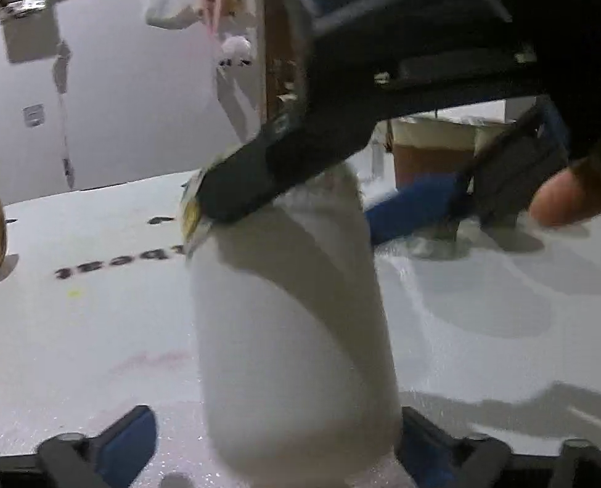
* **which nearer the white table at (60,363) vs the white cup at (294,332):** the white cup
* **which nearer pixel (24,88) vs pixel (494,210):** pixel (494,210)
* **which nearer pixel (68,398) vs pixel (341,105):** pixel (341,105)
